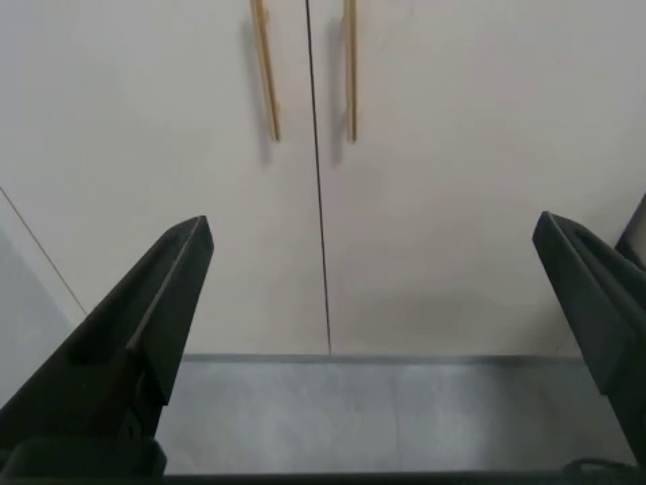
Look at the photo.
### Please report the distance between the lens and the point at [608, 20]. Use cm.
36.9 cm

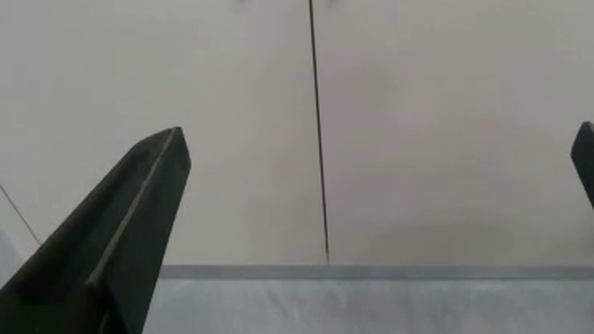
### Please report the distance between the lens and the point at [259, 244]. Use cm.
68.2 cm

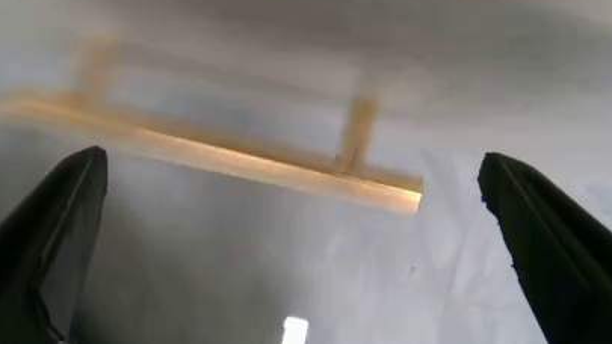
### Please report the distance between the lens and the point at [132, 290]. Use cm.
56.9 cm

